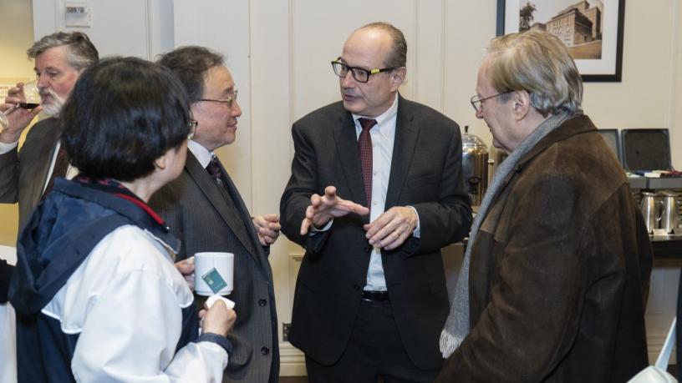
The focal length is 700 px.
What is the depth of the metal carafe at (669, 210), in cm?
384.0
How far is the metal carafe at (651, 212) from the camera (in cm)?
382.8
